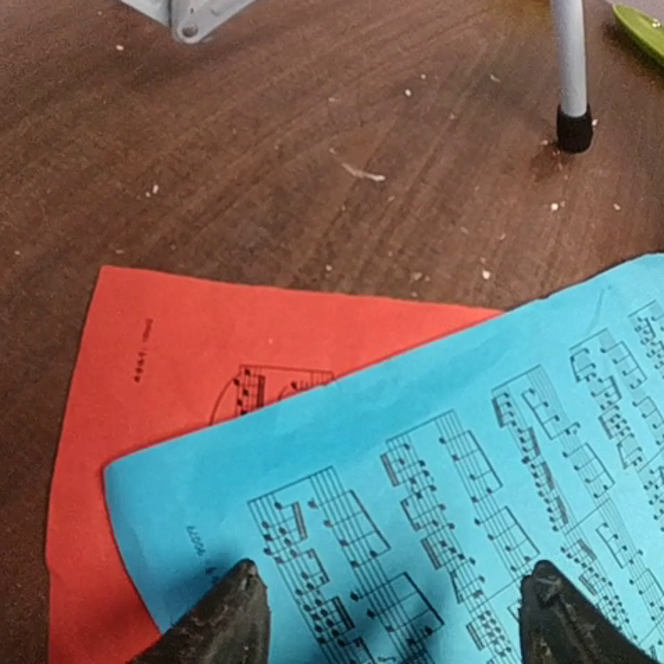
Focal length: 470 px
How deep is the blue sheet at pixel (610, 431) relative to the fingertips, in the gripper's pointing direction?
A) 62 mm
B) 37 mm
A) 62 mm
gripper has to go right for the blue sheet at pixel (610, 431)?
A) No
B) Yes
B) Yes
